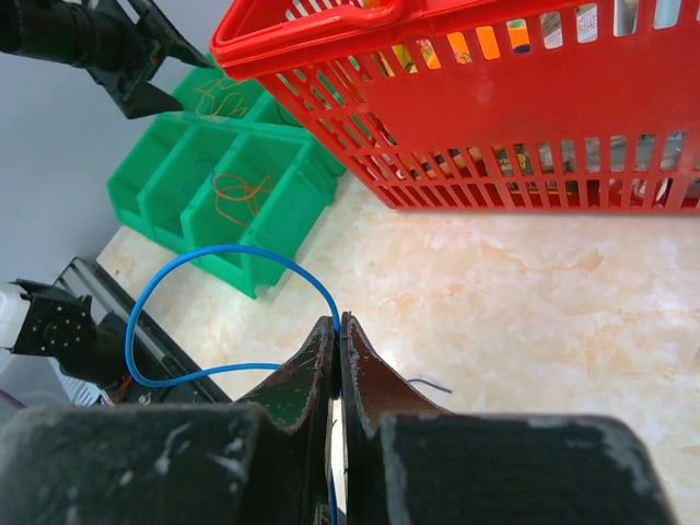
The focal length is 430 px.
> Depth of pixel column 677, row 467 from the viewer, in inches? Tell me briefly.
The distance between the lens and pixel column 677, row 467 is 10.4 in.
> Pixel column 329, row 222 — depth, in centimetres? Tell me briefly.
From the viewpoint of this photo, pixel column 329, row 222 is 50.2 cm away.
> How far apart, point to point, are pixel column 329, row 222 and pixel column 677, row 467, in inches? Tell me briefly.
Pixel column 677, row 467 lies at a distance from pixel column 329, row 222 of about 14.7 in.
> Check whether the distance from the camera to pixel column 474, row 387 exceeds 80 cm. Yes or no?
No
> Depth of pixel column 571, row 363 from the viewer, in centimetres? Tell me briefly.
Measured from the camera, pixel column 571, row 363 is 31.8 cm away.
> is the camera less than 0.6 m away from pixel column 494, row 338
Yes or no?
Yes
